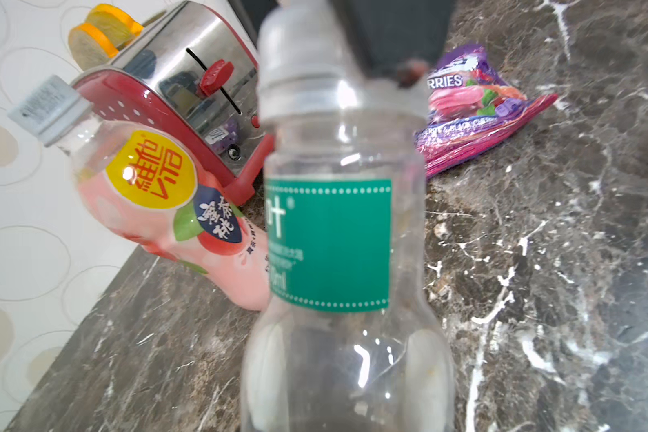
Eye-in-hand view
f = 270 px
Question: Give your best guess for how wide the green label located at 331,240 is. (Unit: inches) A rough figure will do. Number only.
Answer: 1

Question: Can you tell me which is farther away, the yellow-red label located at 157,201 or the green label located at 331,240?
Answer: yellow-red label

